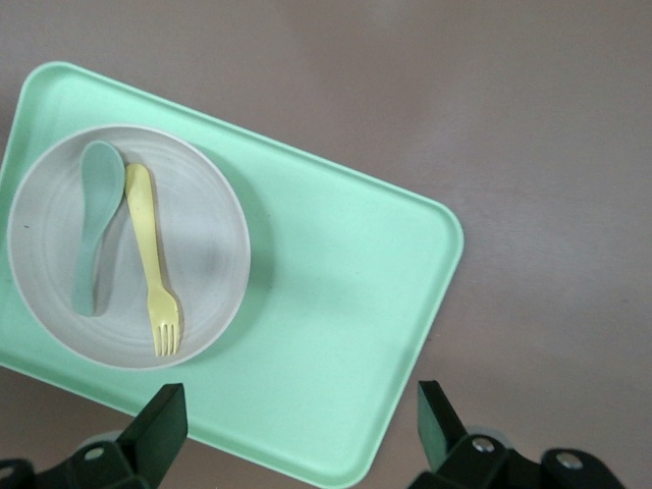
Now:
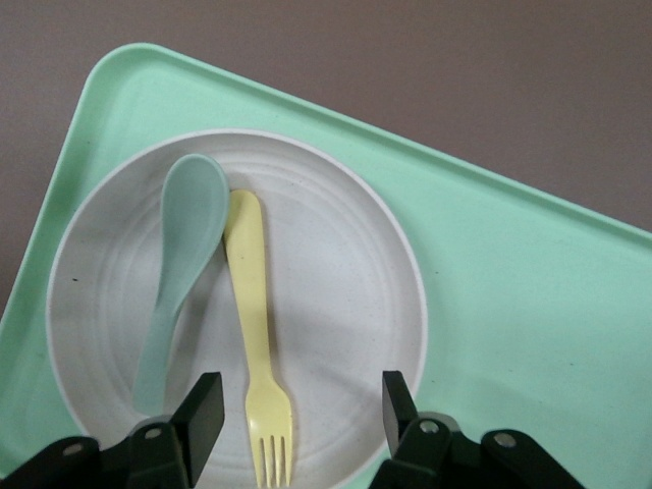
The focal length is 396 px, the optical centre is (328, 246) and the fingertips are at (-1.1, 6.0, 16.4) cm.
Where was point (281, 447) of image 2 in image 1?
[171, 332]
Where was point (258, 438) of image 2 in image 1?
[156, 326]
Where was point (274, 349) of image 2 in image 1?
[164, 268]
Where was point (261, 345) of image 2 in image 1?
[154, 266]
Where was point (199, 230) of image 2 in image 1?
[106, 191]
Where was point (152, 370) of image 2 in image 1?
[82, 284]
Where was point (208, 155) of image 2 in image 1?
[108, 141]
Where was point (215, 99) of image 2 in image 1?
[116, 100]
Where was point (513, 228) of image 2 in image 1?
[317, 185]
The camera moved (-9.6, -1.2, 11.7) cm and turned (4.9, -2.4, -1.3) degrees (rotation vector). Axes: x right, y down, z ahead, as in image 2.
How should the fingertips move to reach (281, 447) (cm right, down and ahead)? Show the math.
In image 1: (171, 332)
Lens distortion: small
Corrected for the turn = (171, 332) rotated by (-4.9, 2.4, 1.3) degrees = (184, 363)
Shift in x = 184 - 281 = -97 px
Pixels from centre = 184 - 328 = -144 px
Depth = (focal length * move right - pixels from centre * move ahead) / shift = (396 * (-9.6) - (-144) * 11.7) / (-97) = (-3801.6 - (-1684.8)) / (-97) = -2116.8 / (-97) = 21.8 cm
Right of the camera: about -2.6 cm
Down from the camera: about 11.2 cm
From the fingertips = (right, down, depth) - fingertips = (-2.6, 11.2, 21.8) - (-1.1, 6.0, 16.4) = (-1.5, 5.2, 5.4) cm
Between the fingers? no
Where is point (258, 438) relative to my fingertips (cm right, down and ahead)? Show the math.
In image 1: (156, 326)
Lens distortion: small
Corrected for the turn = (156, 326) rotated by (-4.9, 2.4, 1.3) degrees = (170, 356)
Shift in x = 170 - 258 = -88 px
Pixels from centre = 170 - 328 = -158 px
Depth = (focal length * move right - pixels from centre * move ahead) / shift = (396 * (-9.6) - (-158) * 11.7) / (-88) = (-3801.6 - (-1848.6)) / (-88) = -1953 / (-88) = 22.2 cm
Right of the camera: about -4.0 cm
Down from the camera: about 10.9 cm
From the fingertips = (right, down, depth) - fingertips = (-4.0, 10.9, 22.2) - (-1.1, 6.0, 16.4) = (-2.9, 4.9, 5.8) cm
Between the fingers? no
